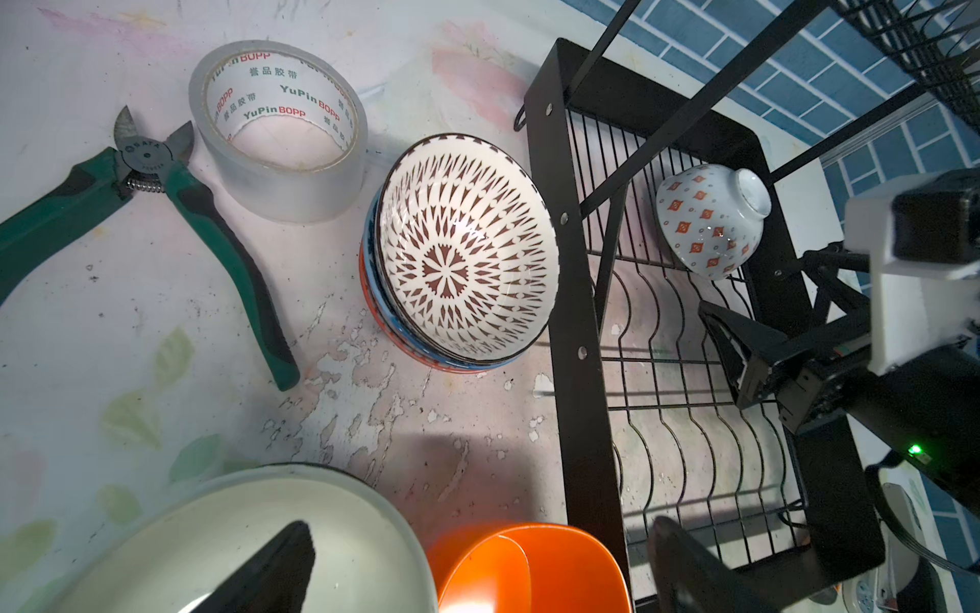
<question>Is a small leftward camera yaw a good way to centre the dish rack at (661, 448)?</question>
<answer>No</answer>
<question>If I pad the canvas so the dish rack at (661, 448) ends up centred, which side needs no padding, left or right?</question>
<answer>Left</answer>
